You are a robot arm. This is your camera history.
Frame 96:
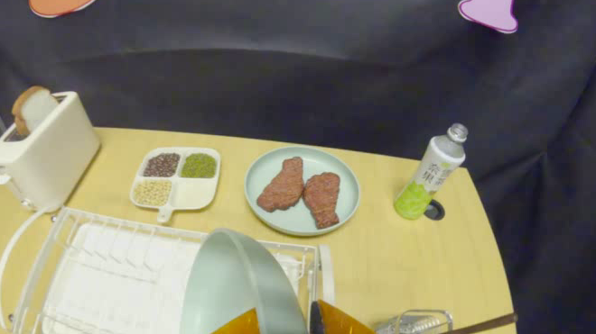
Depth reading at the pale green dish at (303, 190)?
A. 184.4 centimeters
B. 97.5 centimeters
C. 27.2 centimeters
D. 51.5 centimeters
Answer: D
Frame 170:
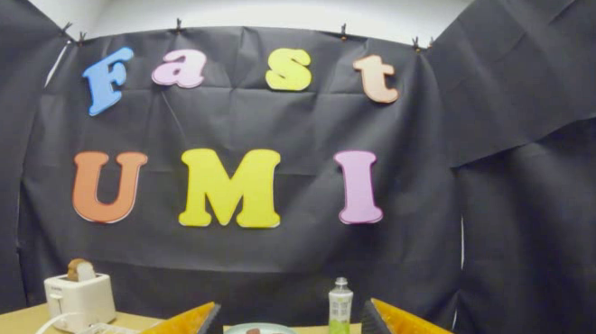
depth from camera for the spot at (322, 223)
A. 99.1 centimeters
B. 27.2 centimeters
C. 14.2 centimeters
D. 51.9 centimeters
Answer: A
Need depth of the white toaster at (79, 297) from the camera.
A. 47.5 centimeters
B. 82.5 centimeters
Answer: A
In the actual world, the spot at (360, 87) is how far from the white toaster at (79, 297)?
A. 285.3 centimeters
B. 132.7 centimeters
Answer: B
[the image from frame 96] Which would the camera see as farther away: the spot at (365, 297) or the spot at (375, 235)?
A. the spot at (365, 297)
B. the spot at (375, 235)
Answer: B
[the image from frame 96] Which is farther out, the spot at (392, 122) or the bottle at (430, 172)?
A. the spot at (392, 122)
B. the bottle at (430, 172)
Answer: A
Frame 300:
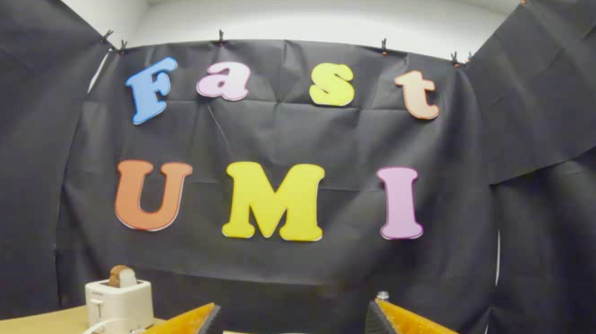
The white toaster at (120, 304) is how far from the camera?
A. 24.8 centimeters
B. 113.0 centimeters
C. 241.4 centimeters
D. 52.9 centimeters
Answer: D
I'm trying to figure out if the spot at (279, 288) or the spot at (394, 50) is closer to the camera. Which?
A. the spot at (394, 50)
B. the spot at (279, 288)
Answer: B
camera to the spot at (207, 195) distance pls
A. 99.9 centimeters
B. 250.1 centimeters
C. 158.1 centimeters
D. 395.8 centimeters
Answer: A
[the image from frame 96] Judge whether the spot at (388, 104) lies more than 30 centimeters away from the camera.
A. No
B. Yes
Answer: B
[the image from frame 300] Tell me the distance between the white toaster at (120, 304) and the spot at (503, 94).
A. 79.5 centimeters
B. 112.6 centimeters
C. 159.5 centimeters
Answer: C
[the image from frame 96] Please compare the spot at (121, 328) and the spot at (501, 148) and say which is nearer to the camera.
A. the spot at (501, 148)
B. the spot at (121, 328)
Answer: B
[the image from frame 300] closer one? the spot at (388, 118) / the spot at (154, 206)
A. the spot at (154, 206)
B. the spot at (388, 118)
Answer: A
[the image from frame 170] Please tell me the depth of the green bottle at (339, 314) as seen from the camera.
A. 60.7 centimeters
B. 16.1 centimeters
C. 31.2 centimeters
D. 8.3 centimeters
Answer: A
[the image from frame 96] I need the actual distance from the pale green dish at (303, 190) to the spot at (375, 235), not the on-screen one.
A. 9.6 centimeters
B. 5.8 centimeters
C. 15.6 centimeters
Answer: C
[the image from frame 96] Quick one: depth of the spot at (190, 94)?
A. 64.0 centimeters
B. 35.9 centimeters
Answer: A
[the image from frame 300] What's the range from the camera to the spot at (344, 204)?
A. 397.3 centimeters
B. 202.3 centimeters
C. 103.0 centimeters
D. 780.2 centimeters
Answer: C
